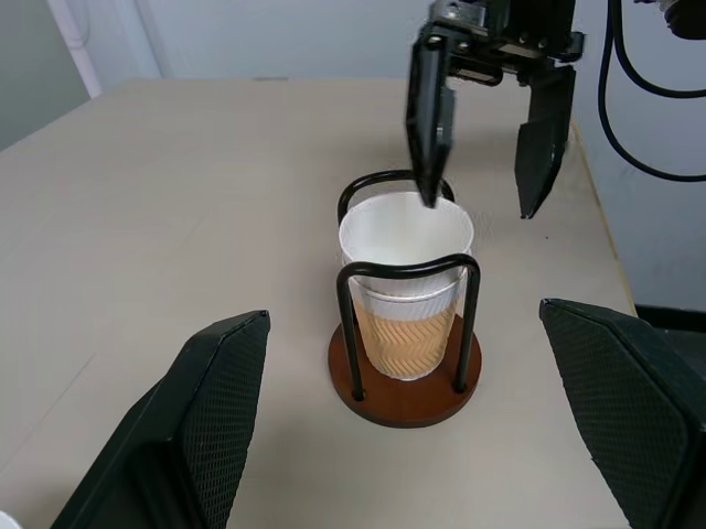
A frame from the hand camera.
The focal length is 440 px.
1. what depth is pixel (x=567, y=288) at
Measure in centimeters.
33.4
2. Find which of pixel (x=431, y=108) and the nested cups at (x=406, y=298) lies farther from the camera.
nested cups at (x=406, y=298)
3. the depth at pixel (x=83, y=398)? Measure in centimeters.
29.5
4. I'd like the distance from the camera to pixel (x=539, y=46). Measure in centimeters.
20.3
